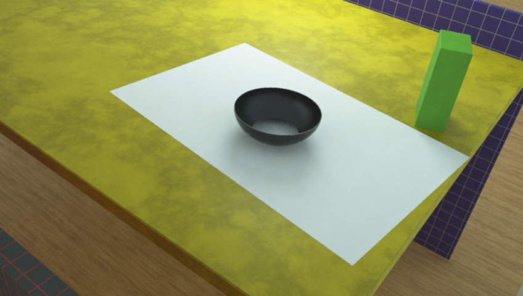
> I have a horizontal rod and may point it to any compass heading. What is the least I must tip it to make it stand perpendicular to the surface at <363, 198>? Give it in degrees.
90
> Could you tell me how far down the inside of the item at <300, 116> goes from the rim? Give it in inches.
1.8
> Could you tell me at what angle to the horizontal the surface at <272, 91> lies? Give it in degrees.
78
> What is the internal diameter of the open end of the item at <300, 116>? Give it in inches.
5.8
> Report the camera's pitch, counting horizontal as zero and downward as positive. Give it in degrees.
36
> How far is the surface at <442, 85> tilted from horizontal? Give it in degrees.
90
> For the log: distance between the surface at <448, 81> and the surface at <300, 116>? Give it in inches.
10.3
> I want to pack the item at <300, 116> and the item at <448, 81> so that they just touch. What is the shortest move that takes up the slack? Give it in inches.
7.6
